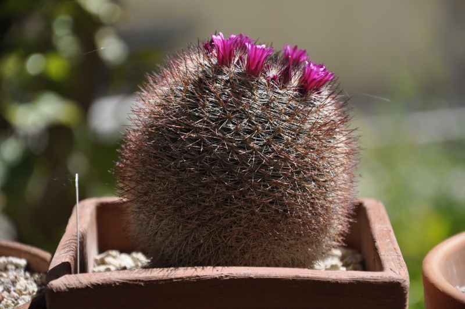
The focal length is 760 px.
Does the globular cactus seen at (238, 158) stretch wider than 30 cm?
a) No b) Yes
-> a
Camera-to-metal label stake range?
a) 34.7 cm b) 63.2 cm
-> a
